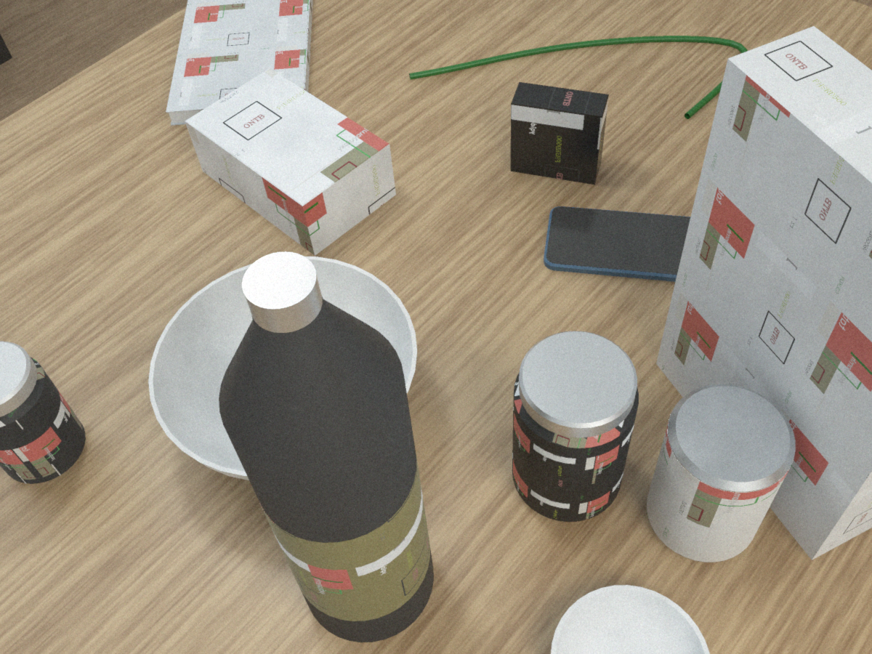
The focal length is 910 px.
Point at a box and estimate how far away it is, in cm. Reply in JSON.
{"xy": [293, 159], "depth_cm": 77.9}
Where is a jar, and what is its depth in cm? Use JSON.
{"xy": [572, 424], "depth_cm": 53.1}
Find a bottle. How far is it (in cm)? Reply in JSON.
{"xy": [330, 452], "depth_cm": 40.1}
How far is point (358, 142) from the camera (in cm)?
78.7
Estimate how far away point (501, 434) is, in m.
0.675
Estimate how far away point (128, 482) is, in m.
0.669
